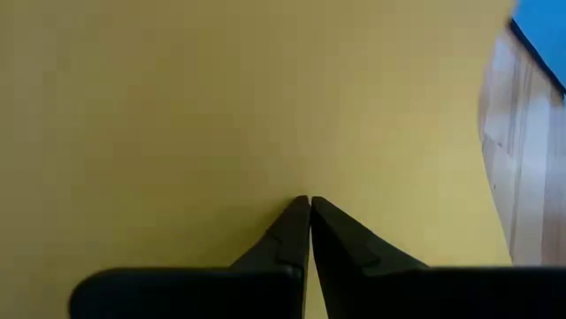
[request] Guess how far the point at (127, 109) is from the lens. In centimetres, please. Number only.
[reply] 7.7
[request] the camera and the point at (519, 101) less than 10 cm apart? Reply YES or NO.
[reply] NO
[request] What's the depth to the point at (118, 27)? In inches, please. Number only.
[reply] 3.0
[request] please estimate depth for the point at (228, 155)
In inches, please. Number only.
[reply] 3.5
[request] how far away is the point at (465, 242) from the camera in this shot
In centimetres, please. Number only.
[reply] 14.5
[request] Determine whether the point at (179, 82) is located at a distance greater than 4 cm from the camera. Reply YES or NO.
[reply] YES
